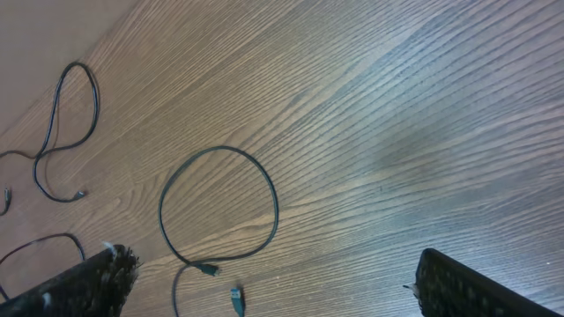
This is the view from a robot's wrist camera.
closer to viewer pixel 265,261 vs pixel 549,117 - pixel 549,117
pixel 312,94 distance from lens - 34.3 cm
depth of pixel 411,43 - 29.7 cm
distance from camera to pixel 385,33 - 30.6 cm
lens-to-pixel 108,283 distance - 8.2 cm
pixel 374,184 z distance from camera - 32.4 cm
